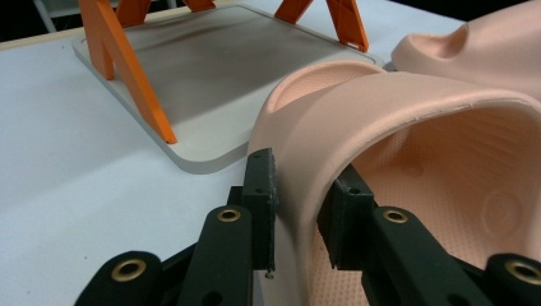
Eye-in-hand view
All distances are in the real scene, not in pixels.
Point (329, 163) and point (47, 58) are 35 centimeters apart.
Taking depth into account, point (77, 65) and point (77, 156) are 15 centimeters apart.
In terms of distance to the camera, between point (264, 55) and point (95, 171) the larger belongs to point (264, 55).
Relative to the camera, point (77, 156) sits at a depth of 19 centimeters.
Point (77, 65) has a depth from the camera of 28 centimeters.
